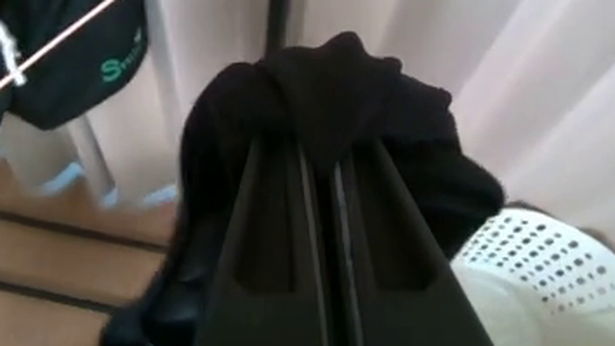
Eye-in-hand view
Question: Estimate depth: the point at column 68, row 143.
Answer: about 1.06 m

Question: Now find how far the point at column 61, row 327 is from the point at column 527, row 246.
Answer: about 1.07 m

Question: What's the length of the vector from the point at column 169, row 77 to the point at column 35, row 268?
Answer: about 0.73 m

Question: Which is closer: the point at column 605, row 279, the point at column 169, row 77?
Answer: the point at column 169, row 77

